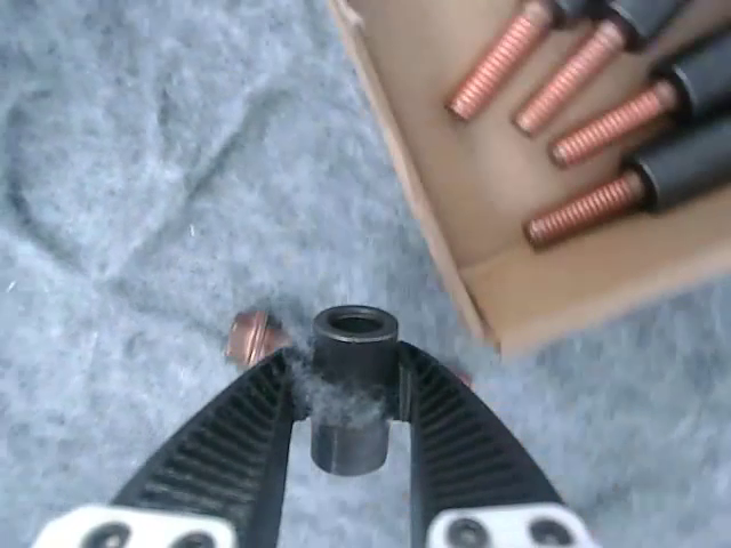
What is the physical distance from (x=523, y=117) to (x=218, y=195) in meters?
0.09

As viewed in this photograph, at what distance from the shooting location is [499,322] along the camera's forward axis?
0.13 meters

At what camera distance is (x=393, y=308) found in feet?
0.53

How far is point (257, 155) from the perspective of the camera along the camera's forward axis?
145 millimetres

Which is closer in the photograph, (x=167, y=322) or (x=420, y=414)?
(x=420, y=414)

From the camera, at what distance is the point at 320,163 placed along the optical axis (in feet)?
0.48

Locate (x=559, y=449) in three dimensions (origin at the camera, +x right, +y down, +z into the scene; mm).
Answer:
(62, 60, 176)

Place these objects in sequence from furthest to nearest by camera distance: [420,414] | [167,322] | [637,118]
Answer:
[167,322] > [637,118] > [420,414]

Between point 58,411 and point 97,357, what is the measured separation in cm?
2.4

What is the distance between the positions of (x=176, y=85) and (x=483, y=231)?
3.73 inches

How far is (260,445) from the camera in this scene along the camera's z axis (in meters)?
0.10

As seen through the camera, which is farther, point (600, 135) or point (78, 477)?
point (78, 477)

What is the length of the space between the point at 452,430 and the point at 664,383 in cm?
10.8

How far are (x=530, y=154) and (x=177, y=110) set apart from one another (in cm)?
9.9

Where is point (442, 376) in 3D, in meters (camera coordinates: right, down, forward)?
(0.015, 0.023, 0.115)

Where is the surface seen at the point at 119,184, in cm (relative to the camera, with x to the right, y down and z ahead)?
(-7.3, -2.6, 14.7)

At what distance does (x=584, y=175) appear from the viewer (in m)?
0.15

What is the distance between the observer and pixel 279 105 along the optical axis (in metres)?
0.14

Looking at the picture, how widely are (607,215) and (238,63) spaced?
0.359 feet

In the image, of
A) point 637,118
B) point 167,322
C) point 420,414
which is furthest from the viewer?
point 167,322

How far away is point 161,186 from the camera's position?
0.481 feet

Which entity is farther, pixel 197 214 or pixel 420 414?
pixel 197 214

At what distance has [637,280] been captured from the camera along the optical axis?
122mm
